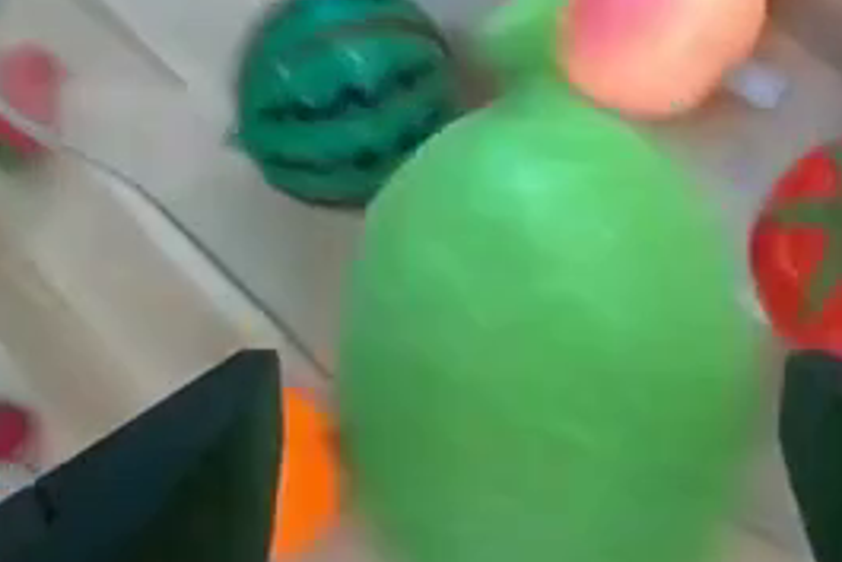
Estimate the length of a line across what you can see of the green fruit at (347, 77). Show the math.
Physical size ≈ 6.0 cm
Edges: (259, 166), (419, 6)
Apparent size = √((419 - 259)² + (166 - 6)²) = 226 px
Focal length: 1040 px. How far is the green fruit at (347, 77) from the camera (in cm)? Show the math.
Depth = focal length · physical size / apparent size = 1040 · 6.0 / 226 = 27.6 cm
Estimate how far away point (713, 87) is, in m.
0.278
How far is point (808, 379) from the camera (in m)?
0.102
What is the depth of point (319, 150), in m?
0.265
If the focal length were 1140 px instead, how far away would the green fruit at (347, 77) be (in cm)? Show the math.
Depth = focal length · physical size / apparent size = 1140 · 6.0 / 226 = 30.3 cm
